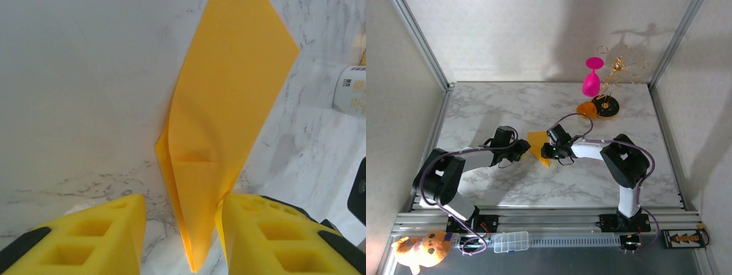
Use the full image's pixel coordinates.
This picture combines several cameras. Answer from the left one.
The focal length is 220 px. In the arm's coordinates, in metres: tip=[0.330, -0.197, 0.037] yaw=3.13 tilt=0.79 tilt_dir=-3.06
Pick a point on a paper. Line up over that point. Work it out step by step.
Paper: at (229, 103)
Where the gripper would land: (147, 179)
Gap right in the image ≈ 0.063 m
Gap up in the image ≈ 0.026 m
Image right, in the arm's axes = (cos(yaw), sin(yaw)) = (cos(3.13), sin(3.13)) = (-1.000, 0.012)
Image up, in the arm's axes = (-sin(yaw), cos(yaw)) = (-0.012, -1.000)
Move = gap right × image right + gap up × image up = 0.063 × (-1.000, 0.012) + 0.026 × (-0.012, -1.000) = (-0.063, -0.025) m
New position = tip + move = (0.330, -0.197) + (-0.063, -0.025) = (0.267, -0.222) m
Length of the move = √((-0.063)² + (-0.025)²) = 0.068 m
Lined up already (within 0.02 m)? 0.068 ≥ 0.02, so no
